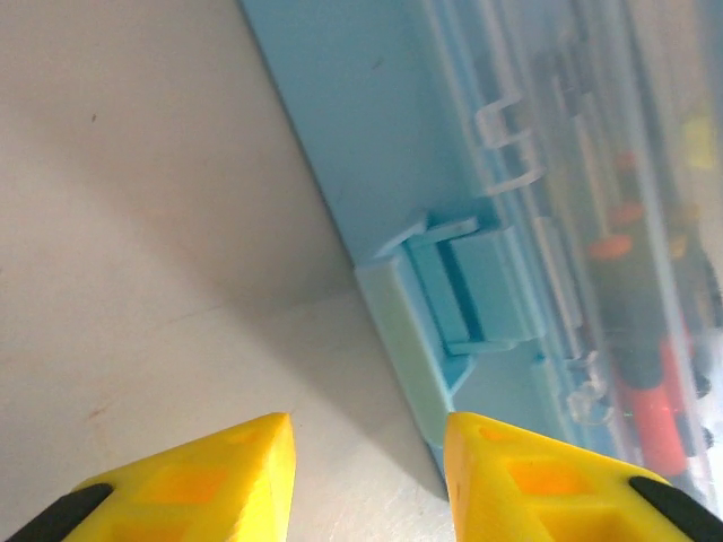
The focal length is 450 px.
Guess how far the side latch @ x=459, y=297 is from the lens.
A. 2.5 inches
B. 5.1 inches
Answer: B
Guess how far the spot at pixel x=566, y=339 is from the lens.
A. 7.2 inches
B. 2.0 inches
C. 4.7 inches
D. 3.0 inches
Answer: C
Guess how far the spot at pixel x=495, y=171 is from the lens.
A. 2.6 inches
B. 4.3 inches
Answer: B
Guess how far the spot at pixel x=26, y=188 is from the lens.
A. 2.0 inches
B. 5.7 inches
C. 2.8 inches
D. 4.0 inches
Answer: D
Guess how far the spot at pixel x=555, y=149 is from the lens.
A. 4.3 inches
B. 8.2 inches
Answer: A
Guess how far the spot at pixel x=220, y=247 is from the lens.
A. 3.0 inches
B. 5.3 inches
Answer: B
